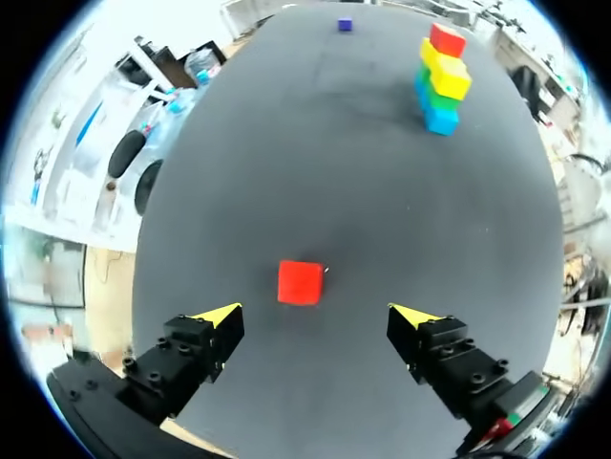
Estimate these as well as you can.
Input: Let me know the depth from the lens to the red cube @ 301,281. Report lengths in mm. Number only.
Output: 148
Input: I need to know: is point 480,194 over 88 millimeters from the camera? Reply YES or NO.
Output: YES
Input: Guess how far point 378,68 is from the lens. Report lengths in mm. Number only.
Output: 221
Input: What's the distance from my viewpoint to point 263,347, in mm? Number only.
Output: 168
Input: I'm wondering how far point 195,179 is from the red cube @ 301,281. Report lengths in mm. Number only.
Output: 190
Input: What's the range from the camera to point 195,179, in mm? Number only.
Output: 218
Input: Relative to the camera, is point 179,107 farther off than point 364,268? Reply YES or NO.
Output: YES
